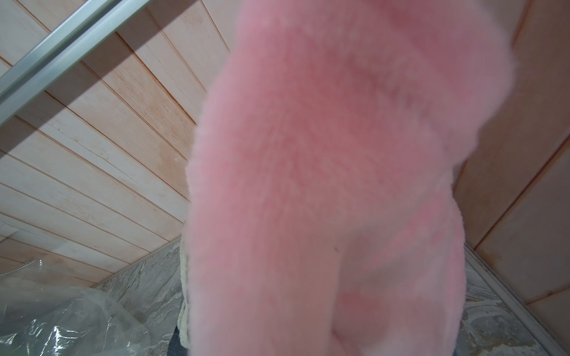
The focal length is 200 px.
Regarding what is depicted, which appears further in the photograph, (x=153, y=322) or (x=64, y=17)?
(x=153, y=322)

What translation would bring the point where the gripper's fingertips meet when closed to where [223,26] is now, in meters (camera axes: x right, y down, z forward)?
(-0.072, -0.245, 0.182)

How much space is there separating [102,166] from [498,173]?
568 mm

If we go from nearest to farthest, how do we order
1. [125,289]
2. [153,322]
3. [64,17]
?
[64,17], [153,322], [125,289]

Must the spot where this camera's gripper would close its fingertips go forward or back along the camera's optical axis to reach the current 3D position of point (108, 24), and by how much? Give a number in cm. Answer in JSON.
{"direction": "forward", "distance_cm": 13.5}

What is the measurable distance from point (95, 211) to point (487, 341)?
2.236 feet

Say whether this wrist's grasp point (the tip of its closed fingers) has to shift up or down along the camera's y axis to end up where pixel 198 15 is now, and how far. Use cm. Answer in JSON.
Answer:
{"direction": "up", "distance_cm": 25.1}

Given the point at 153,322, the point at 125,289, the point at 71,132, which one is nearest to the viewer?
the point at 71,132

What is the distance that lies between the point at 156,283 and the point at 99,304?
218 millimetres

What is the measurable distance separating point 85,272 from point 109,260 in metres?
0.10

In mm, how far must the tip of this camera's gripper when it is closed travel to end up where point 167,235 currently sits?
530

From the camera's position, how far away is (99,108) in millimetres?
318

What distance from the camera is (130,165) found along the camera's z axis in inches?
15.33

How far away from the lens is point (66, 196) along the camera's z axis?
409 mm

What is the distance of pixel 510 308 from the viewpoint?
224mm

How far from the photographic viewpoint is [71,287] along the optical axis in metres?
0.61

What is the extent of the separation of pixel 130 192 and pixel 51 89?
0.21 metres

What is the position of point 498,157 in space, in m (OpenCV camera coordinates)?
(0.191, -0.015, 0.170)

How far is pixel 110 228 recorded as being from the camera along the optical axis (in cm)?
48.7

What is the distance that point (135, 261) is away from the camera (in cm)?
57.5

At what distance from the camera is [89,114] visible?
322 mm

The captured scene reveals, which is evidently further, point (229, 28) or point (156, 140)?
point (156, 140)

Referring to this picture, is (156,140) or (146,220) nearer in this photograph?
(156,140)

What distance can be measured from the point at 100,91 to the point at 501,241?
0.55 meters

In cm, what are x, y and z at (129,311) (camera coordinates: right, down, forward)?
(-35.0, 30.5, 48.0)

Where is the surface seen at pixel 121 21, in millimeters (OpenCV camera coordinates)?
(-177, -167, 230)

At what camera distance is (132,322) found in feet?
1.49
